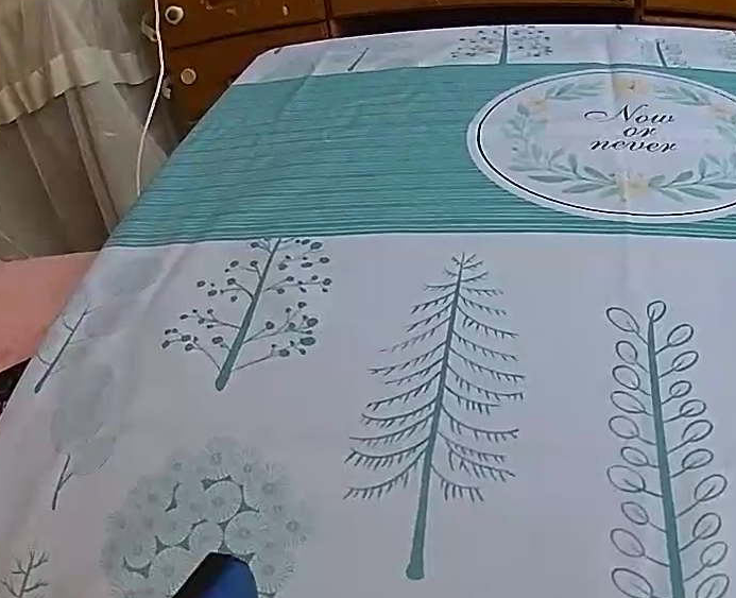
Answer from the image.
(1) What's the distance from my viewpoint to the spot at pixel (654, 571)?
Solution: 179 mm.
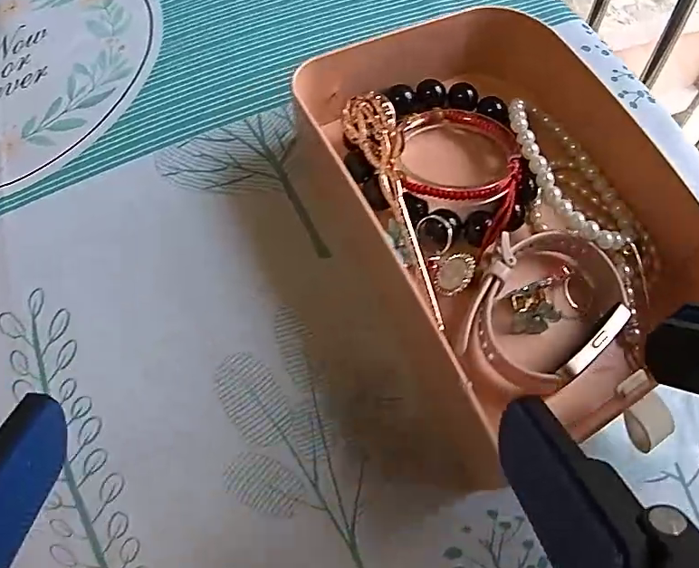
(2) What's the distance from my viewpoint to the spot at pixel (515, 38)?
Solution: 246 mm.
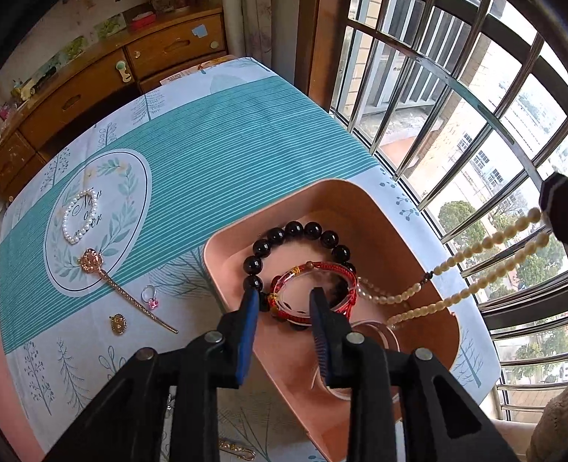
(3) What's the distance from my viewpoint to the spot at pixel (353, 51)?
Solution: 542 mm.
